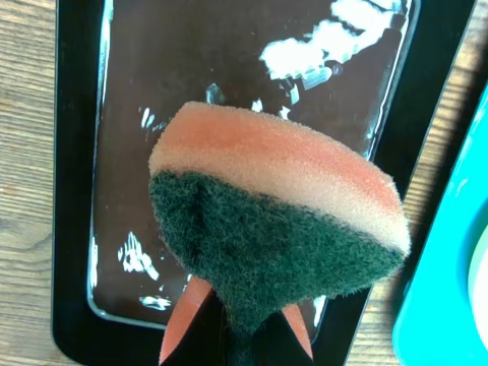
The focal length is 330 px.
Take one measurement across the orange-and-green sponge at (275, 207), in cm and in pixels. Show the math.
Real size ≈ 4.4 cm
Edges: (219, 106), (324, 294)
Size in the image = √((324 − 219)² + (294 − 106)²) = 215 px
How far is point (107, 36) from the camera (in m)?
0.187
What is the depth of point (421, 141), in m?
0.170
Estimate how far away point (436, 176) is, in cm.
21.4
